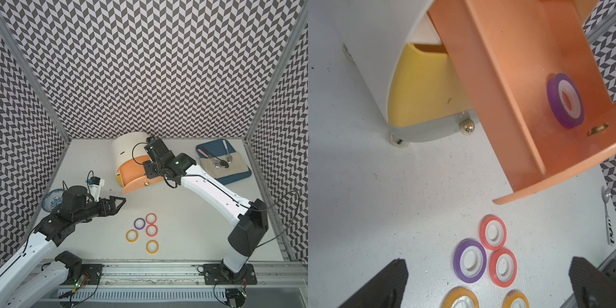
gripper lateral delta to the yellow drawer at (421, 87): left: 3.8 centimetres
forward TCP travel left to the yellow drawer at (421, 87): 7.0 centimetres
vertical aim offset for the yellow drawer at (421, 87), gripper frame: up: 7.6 centimetres
